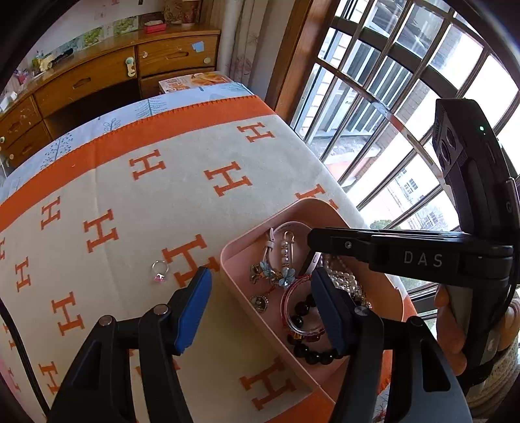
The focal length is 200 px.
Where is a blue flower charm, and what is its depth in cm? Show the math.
Pixel: (288, 273)
Opposite edges: (284, 287), (291, 268)
Span in pixels = √((291 - 284)² + (287 - 268)²) = 20 px
True span ≈ 1.8 cm
Distance from the camera = focal length · true span / span in pixels = 200 · 1.8 / 20 = 18.0 cm
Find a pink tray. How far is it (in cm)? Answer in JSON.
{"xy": [305, 207], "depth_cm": 20.9}
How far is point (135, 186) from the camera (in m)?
0.216
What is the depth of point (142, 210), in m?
0.205
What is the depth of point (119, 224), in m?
0.190
